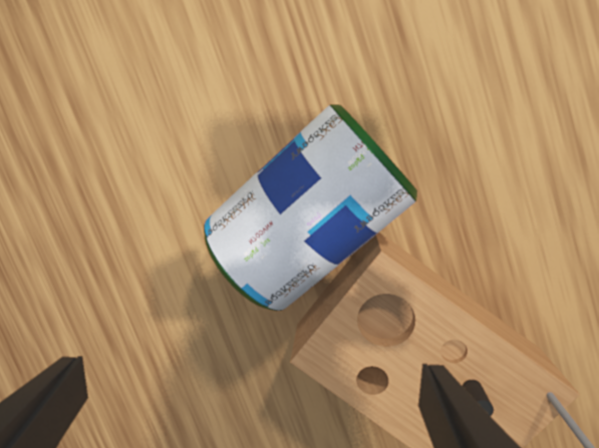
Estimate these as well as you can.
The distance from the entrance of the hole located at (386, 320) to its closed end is 10 millimeters.
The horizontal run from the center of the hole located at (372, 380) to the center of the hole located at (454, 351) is 51 millimeters.
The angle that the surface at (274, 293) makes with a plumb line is 57 deg.
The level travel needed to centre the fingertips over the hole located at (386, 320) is 76 millimeters.
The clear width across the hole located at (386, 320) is 33 millimeters.
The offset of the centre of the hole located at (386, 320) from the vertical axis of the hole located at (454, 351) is 43 millimeters.
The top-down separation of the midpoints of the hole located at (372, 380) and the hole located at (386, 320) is 40 millimeters.
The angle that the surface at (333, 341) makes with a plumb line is 90 deg.
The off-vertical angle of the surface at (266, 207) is 59 deg.
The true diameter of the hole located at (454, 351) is 15 millimeters.
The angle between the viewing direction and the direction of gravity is 14 deg.
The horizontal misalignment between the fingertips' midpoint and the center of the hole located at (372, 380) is 106 millimeters.
